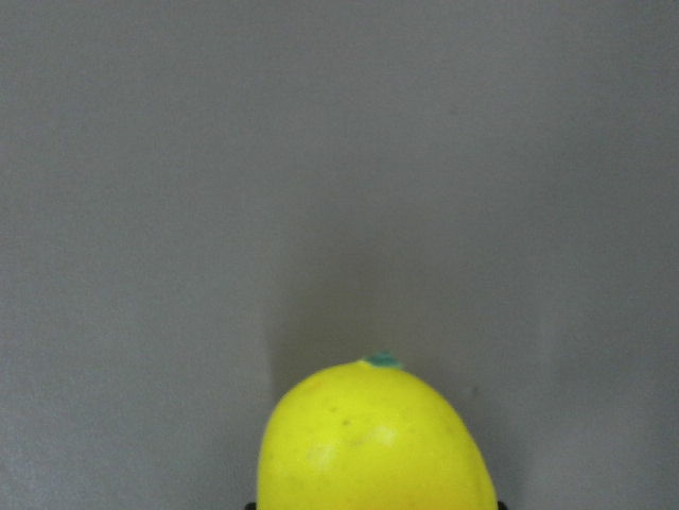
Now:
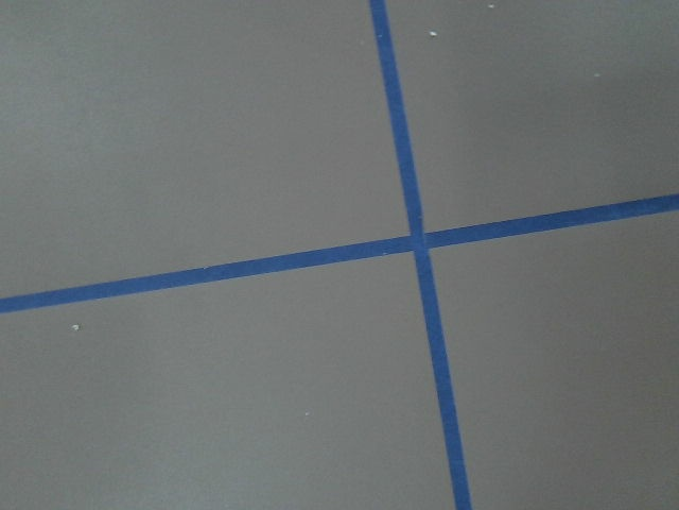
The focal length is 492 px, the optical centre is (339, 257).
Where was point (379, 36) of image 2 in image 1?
out of view
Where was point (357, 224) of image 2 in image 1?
out of view
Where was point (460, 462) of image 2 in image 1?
out of view
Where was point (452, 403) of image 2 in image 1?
out of view
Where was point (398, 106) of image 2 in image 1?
out of view
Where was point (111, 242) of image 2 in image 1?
out of view
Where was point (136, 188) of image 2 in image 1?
out of view
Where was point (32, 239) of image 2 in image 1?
out of view
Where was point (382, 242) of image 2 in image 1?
out of view
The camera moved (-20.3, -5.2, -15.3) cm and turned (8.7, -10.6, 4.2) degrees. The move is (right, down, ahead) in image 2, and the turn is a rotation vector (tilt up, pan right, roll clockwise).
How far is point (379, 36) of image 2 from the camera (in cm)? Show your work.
Same point in image 1: out of view, so can't triangulate
Depth by eye ≈ 31.0 cm
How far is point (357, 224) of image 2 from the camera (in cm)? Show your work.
Same point in image 1: out of view, so can't triangulate
Depth by eye ≈ 31.2 cm
